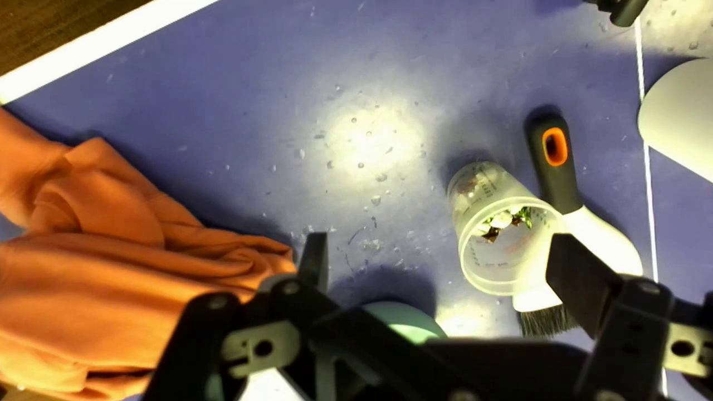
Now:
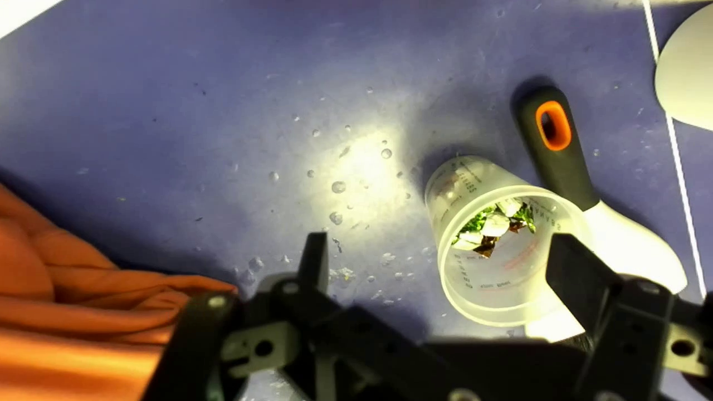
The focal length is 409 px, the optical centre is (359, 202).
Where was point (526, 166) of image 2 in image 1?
[529, 173]
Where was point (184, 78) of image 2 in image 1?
[272, 84]
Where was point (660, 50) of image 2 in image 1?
[646, 92]
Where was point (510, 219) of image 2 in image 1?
[513, 216]
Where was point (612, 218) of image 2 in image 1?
[590, 219]
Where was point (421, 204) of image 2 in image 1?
[444, 195]
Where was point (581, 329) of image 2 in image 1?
[559, 303]
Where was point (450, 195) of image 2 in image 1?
[470, 195]
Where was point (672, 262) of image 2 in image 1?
[634, 256]
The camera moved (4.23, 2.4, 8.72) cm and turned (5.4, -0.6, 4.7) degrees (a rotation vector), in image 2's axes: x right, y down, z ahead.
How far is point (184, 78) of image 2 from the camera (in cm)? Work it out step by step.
In image 1: (272, 84)
Lens distortion: small
Without the rotation = (272, 84) rotated by (-5.4, 0.6, -4.7) degrees = (271, 132)
Parallax in x = 271 - 184 = 87 px
Pixels from centre = 271 - 359 = -88 px
Depth = (focal length * move right - pixels from centre * move ahead) / parallax = (409 * 4.23 - (-88) * 8.72) / 87 = (1730.07 - (-767.36)) / 87 = 2497.43 / 87 = 28.7 cm
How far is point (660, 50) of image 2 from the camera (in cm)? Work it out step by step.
In image 1: (646, 92)
Lens distortion: small
Without the rotation = (646, 92) rotated by (-5.4, 0.6, -4.7) degrees = (637, 109)
Parallax in y = 109 - 50 = 59 px
Pixels from centre = 109 - 202 = -93 px
Depth = (focal length * move down - pixels from centre * move ahead) / parallax = (409 * 2.4 - (-93) * 8.72) / 59 = (981.6 - (-810.96)) / 59 = 1792.56 / 59 = 30.4 cm
